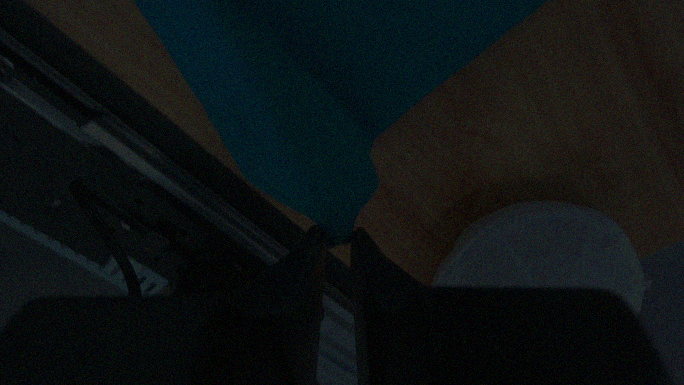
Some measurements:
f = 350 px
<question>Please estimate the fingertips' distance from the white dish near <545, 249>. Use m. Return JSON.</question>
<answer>{"estimate_m": 0.173}</answer>
